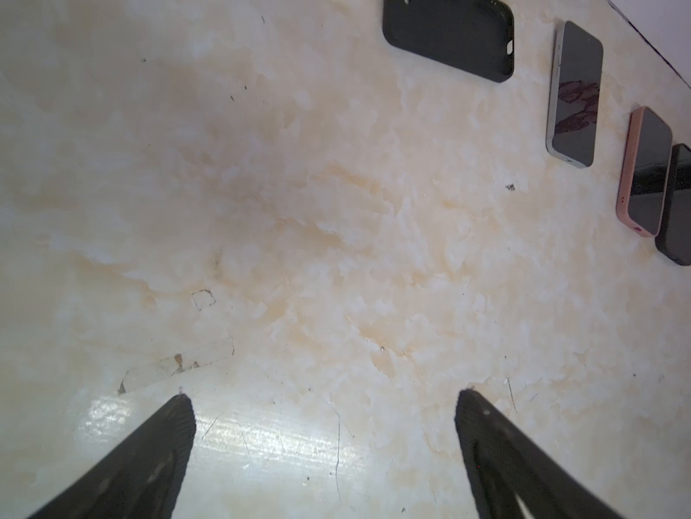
the surface at (191, 52) vs the surface at (496, 412) depth delta (m):
0.097
depth to the surface at (113, 162) (m):
0.166
viewer distance to the surface at (621, 76) (m):
0.398
the surface at (248, 98) depth estimate (m):
0.200
distance from camera to the surface at (33, 463) (m):
0.151
the surface at (400, 106) depth (m):
0.254
